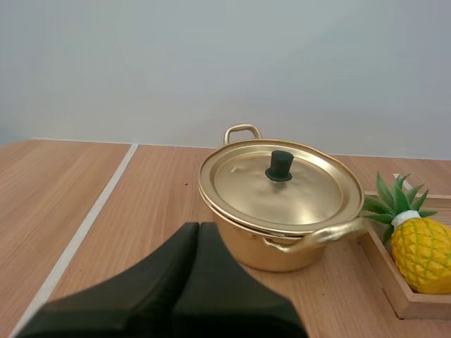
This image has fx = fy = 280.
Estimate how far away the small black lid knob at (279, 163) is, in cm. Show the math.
Physical size ≈ 3.2 cm
Opposite edges: (278, 181), (280, 150)
Size in pixels = √((280 − 278)² + (181 − 150)²) = 31 px
Depth = focal length × physical size / size in pixels = 280 × 3.2 / 31 = 28.9 cm
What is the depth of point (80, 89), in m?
0.444
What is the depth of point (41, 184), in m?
0.376
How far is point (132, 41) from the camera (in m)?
0.409
